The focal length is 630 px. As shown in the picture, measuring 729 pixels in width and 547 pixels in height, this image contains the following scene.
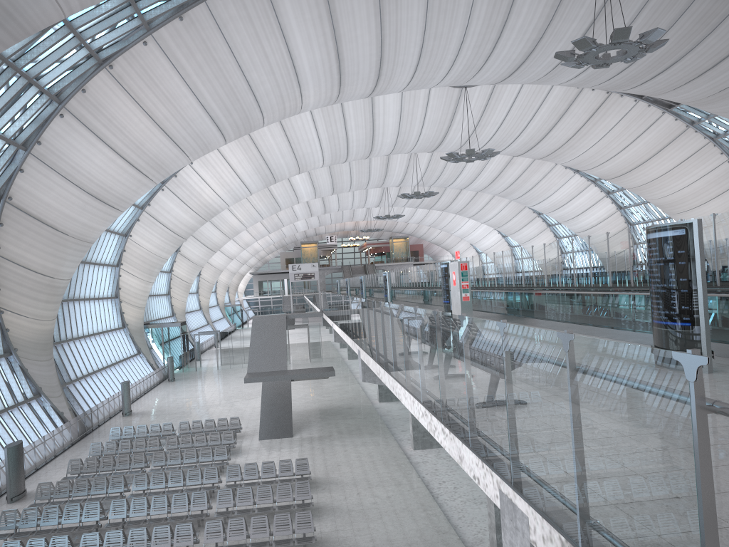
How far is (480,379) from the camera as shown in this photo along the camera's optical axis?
181 inches

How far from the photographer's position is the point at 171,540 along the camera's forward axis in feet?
50.6

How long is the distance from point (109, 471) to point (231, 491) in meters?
7.26

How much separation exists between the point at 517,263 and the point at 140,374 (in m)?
32.4

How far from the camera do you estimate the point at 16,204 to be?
84.6ft

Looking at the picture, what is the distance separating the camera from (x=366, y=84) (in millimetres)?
31554

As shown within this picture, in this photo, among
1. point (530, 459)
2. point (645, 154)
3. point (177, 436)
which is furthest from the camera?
point (645, 154)

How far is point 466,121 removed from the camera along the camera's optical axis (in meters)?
46.6

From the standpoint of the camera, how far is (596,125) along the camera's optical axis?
154 feet

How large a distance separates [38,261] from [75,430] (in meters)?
7.87

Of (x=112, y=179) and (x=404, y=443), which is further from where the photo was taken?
(x=112, y=179)

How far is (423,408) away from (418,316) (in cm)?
102

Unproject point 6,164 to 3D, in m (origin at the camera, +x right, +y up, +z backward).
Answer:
(-13.87, 4.20, -24.43)

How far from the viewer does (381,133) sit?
4666 centimetres

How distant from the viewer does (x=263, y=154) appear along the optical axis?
44.7m

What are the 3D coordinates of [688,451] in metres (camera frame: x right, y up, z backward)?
(1.10, -0.61, -2.15)

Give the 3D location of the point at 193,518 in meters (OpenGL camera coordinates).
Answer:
(-4.55, -6.50, -16.78)

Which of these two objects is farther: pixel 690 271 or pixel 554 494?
pixel 690 271

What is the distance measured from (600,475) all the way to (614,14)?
30.3 metres

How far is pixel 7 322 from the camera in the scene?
27.6m

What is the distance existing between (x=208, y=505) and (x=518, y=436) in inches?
629

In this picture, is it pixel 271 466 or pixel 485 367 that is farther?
pixel 271 466

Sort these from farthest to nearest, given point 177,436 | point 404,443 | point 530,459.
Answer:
point 177,436 > point 404,443 > point 530,459
